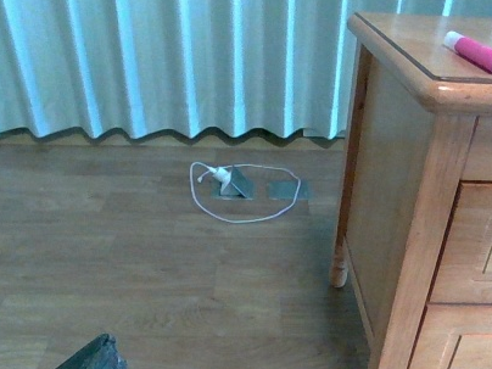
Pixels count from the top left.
Measured at the fingertips, my distance to the pink marker is forty-one centimetres.
